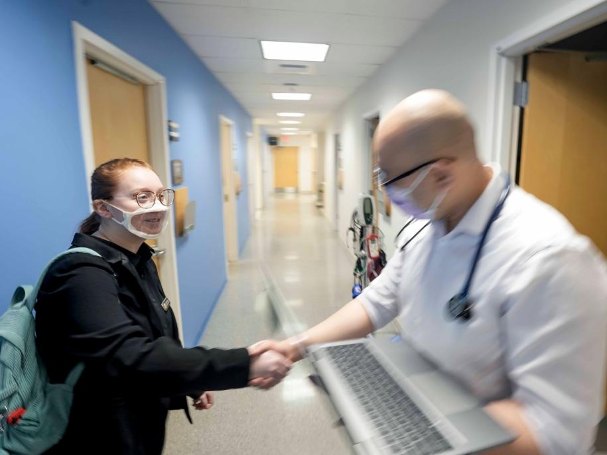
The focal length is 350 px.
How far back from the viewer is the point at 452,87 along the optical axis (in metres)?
2.34

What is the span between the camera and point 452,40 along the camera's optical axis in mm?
2300

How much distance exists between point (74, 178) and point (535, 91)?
86.6 inches

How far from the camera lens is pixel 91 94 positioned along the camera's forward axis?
173 centimetres

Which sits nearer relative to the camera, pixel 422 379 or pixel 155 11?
pixel 422 379

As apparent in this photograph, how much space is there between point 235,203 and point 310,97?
2151 millimetres

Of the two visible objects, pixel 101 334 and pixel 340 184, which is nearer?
pixel 101 334

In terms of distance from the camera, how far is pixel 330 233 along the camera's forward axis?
7.38m

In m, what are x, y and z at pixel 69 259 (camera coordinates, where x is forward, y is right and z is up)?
(0.91, -0.61, -0.08)

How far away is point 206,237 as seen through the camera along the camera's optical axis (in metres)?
3.54

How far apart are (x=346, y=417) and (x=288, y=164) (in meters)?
15.3

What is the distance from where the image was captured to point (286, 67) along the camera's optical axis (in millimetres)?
3821

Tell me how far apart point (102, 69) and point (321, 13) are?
4.90ft

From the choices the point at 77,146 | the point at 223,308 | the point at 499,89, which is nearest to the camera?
the point at 77,146

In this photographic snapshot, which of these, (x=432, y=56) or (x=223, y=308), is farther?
(x=223, y=308)

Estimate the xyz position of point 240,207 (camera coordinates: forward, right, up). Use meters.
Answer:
(6.12, -1.11, 0.35)

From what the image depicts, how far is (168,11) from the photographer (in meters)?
2.38

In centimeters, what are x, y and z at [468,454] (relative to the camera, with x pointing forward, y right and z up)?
(53, 25, -35)

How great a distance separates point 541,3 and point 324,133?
8699mm

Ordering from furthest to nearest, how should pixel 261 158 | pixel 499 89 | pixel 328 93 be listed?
1. pixel 261 158
2. pixel 328 93
3. pixel 499 89

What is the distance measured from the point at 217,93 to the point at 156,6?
206cm

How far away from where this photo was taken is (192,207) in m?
2.79

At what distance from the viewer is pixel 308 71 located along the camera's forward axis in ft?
13.1
